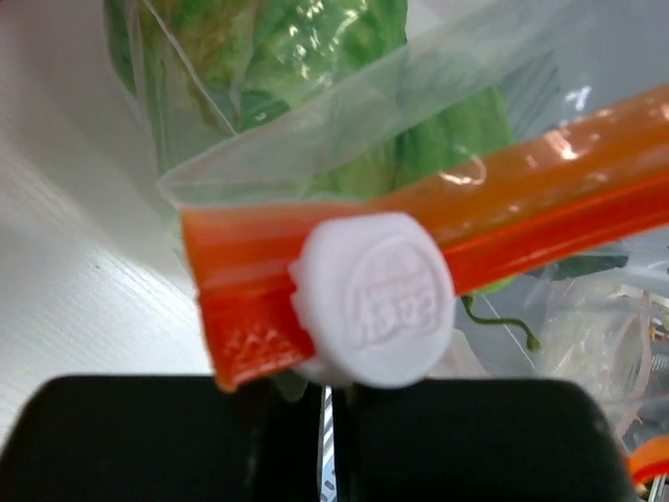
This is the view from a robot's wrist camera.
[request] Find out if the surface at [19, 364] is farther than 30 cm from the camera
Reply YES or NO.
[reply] NO
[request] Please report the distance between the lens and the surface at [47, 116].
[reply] 18.3 cm
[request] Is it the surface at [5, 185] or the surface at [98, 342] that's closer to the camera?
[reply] The surface at [5, 185]
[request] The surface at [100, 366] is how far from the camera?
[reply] 21.8 cm
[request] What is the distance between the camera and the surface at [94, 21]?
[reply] 18.9 cm
